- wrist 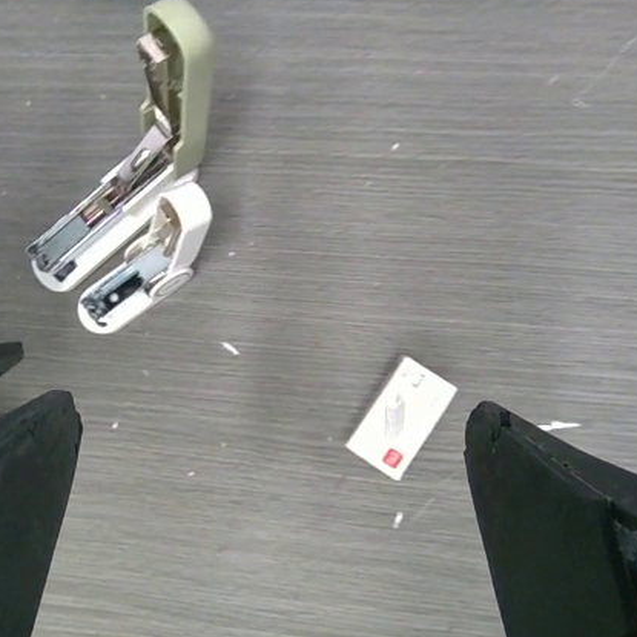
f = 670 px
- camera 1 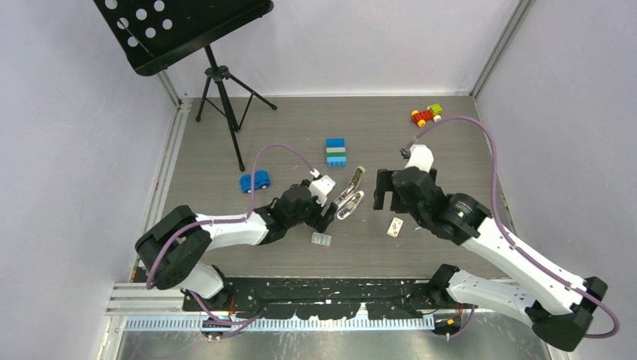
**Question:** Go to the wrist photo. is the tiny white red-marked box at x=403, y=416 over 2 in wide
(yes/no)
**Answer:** no

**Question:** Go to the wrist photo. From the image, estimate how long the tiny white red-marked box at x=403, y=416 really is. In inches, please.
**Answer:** It's 2.1 in long.

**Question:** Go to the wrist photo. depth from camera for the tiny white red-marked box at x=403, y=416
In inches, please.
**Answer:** The tiny white red-marked box at x=403, y=416 sits about 12.7 in away.

